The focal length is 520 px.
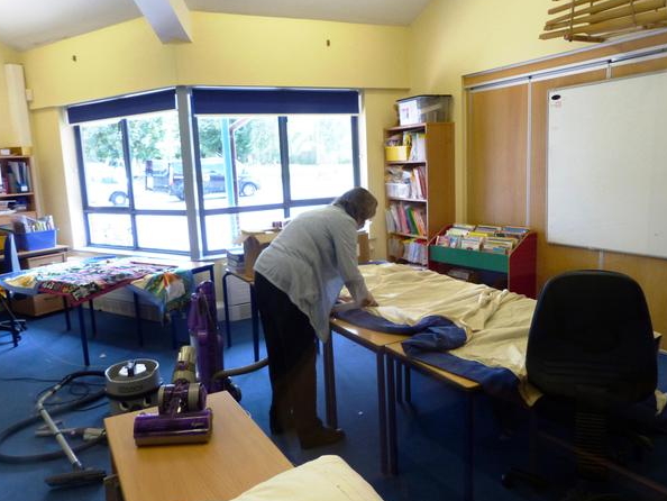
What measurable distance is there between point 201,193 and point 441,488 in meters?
3.60

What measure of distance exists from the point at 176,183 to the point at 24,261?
168cm

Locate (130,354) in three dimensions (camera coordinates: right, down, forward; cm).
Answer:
(-166, 85, 425)

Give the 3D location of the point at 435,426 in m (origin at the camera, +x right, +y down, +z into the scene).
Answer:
(0.57, 0.99, 2.93)

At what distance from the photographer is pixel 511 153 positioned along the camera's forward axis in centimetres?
460

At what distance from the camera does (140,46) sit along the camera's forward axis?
15.8 ft

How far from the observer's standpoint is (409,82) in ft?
18.3

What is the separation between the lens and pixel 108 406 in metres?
3.39

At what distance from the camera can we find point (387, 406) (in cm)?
246

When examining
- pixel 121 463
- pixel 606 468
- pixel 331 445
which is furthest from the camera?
pixel 331 445

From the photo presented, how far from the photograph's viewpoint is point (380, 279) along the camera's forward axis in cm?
323

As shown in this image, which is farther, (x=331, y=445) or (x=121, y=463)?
(x=331, y=445)

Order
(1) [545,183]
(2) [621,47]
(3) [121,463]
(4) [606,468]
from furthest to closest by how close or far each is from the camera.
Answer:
1. (1) [545,183]
2. (2) [621,47]
3. (4) [606,468]
4. (3) [121,463]

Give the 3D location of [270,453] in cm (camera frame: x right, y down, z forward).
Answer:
(-17, 55, 140)

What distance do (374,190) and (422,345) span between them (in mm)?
3513

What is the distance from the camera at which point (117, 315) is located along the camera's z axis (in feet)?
17.7

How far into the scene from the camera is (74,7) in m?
4.79

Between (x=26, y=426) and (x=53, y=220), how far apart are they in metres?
3.35

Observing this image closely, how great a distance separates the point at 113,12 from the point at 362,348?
379 centimetres

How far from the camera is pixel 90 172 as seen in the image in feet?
19.3

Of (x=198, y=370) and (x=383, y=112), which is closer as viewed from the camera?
(x=198, y=370)

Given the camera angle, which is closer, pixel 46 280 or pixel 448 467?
pixel 448 467

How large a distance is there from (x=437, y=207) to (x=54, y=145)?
4.18m
